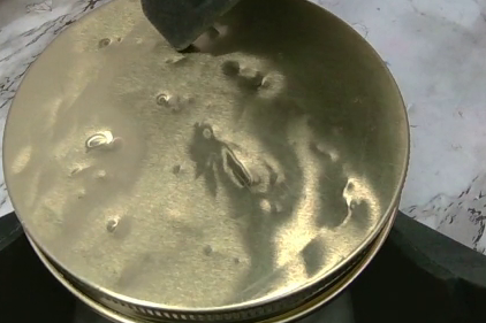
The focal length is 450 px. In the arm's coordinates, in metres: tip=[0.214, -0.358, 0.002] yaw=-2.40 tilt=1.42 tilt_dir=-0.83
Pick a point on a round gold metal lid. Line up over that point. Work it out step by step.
Round gold metal lid: pixel (207, 184)
Spot straight below the gripper: (216, 189)
Offset right in the picture ≈ 0.000 m
Offset up in the picture ≈ -0.027 m
Picture right, in the arm's axes = (cos(yaw), sin(yaw)) = (cos(-2.40), sin(-2.40)) = (-0.737, -0.675)
Picture up, in the arm's axes = (-sin(yaw), cos(yaw)) = (0.675, -0.737)
Move = offset right × picture right + offset up × picture up = 0.000 × (-0.737, -0.675) + (-0.027) × (0.675, -0.737) = (-0.018, 0.020) m
Target = tip + move = (0.214, -0.358) + (-0.018, 0.020) = (0.196, -0.338) m
Length of the move = √((-0.018)² + 0.020²) = 0.027 m
Already lined up (within 0.02 m)? 0.027 ≥ 0.02, so no
